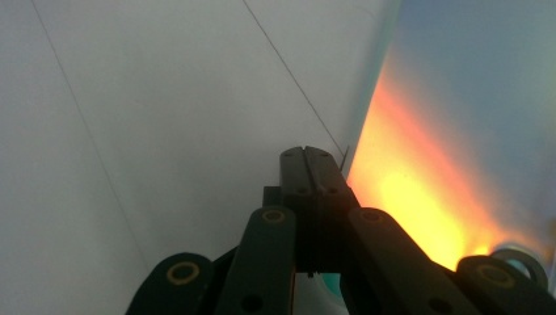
Question: From the camera, how far is the surface at <401, 242>, in cm? Roughly is fine. Don't use digits.
Answer: Six centimetres

Question: From the camera, how far is the surface at <173, 51>, in cm? Roughly is fine. Don't use digits.
Answer: Thirteen centimetres

Question: From the camera, how far is the surface at <345, 286>, in cm? Roughly is fine. Don't use digits.
Answer: Seven centimetres

Question: From the camera, how far is the surface at <272, 61>, in cm? Roughly is fine. Don't use digits.
Answer: Twelve centimetres

Question: From the camera, how far is the surface at <354, 88>, in cm? Roughly is fine. Don't use digits.
Answer: Twelve centimetres

Question: From the camera, how far is the surface at <148, 185>, in cm? Roughly is fine. Don't use digits.
Answer: Twelve centimetres

Question: Judge whether the surface at <274, 215> lies more than 3.1 centimetres away from the camera. Reply YES or NO.
Answer: YES

